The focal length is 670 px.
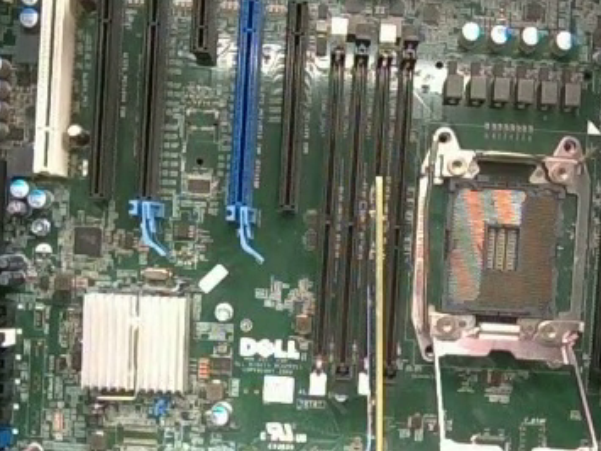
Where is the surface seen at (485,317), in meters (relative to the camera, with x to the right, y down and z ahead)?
(0.082, 0.041, 0.289)

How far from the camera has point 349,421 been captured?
292mm

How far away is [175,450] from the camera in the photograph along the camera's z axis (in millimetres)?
295

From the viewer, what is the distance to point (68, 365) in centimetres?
29.9

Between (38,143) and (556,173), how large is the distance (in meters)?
0.22

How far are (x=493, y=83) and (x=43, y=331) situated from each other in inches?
8.93

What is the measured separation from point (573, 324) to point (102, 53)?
0.24 meters

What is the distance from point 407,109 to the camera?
295 mm

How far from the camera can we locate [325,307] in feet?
0.96

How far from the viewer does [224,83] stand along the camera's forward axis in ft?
0.99

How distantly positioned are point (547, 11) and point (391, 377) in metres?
0.18

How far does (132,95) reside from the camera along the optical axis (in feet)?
0.99

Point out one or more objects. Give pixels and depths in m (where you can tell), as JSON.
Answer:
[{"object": "gpu", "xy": [381, 306]}, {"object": "open processor socket", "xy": [500, 248], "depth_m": 0.291}]

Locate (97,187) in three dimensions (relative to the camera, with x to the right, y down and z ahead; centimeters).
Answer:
(-8.8, -1.6, 29.9)

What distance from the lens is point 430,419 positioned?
0.29m
